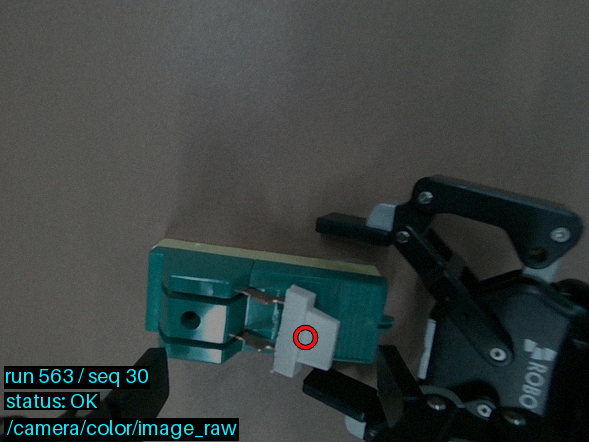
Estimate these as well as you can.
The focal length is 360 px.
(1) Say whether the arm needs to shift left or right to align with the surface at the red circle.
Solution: For the surface at the red circle, it's right.
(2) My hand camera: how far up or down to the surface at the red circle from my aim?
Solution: Roughly 1.2cm up.
